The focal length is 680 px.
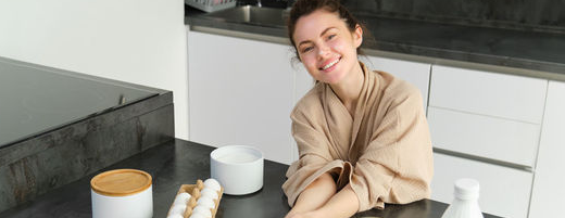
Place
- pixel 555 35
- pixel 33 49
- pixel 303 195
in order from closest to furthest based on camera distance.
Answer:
pixel 303 195
pixel 33 49
pixel 555 35

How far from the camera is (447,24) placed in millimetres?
2949

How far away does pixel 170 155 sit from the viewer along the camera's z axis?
63.4 inches

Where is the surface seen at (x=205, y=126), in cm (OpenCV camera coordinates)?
(-35, 8, 312)

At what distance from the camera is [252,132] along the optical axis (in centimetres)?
300

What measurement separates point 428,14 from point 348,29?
1639mm

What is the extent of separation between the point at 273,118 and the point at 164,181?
1.48m

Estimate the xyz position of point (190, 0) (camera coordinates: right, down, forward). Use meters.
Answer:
(-0.41, -0.49, 3.06)

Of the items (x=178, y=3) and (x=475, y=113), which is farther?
(x=178, y=3)

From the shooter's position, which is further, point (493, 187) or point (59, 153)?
point (493, 187)

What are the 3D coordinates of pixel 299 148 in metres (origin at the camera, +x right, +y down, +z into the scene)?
(0.04, 0.08, 1.48)

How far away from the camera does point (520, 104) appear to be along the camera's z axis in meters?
2.37

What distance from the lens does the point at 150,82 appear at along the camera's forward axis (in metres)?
2.81

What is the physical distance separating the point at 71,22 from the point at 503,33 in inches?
66.2

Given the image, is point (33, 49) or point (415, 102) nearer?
point (415, 102)

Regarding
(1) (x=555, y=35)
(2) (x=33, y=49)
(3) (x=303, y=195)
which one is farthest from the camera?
(1) (x=555, y=35)

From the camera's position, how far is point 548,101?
7.66 feet

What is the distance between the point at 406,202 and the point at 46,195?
732 millimetres

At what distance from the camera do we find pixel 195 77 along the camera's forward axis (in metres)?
3.05

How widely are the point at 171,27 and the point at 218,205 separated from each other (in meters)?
1.67

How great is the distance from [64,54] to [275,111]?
3.06ft

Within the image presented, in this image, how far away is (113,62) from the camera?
2569 millimetres

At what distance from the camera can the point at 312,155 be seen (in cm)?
142
